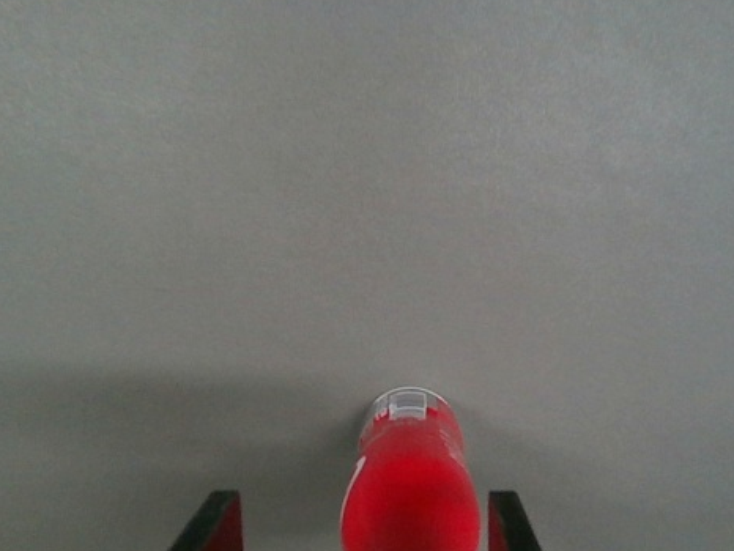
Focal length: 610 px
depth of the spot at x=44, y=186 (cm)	32.9
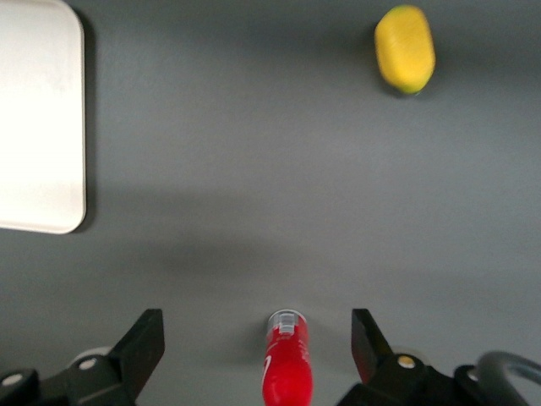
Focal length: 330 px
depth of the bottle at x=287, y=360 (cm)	33.4
